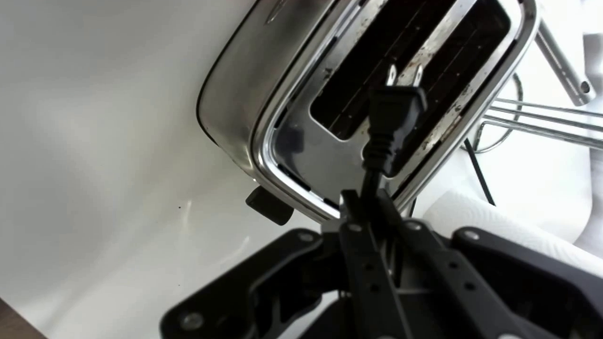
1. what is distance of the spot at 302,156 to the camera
229 millimetres
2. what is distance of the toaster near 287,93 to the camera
209 millimetres
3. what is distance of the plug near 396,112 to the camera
156 millimetres
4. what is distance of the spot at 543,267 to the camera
101 millimetres
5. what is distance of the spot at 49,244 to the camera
371 millimetres
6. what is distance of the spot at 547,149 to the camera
555 millimetres
